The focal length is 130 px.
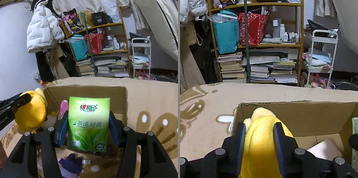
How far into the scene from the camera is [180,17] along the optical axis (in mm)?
545

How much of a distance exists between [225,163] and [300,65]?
3.496 feet

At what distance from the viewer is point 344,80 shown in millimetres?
1343

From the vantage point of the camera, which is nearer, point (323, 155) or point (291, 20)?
point (323, 155)

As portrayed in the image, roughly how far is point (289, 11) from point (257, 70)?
0.629 m

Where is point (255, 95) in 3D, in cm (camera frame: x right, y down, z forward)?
(-4.5, 2.0, 44.2)

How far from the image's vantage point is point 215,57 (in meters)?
1.018

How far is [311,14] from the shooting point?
106.7 cm

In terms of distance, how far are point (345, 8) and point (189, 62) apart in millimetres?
1239

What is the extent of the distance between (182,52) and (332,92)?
39.99 inches

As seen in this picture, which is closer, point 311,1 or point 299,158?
point 299,158

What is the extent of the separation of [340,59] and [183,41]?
5.007 ft

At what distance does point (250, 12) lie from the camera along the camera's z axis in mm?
836

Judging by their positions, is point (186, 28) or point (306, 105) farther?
point (186, 28)

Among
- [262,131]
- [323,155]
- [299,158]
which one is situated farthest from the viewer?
[323,155]

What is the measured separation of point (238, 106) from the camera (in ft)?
0.707

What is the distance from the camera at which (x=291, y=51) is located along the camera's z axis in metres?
1.077

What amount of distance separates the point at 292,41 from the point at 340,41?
592 mm

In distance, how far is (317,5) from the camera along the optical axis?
3.080ft

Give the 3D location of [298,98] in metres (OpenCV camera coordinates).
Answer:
(0.097, 0.030, 0.431)

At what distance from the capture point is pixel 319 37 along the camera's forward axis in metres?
0.783

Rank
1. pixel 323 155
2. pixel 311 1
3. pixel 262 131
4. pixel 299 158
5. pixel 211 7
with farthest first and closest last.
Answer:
pixel 311 1 → pixel 211 7 → pixel 323 155 → pixel 262 131 → pixel 299 158

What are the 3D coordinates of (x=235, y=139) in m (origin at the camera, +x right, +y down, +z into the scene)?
(-0.023, 0.036, 0.088)
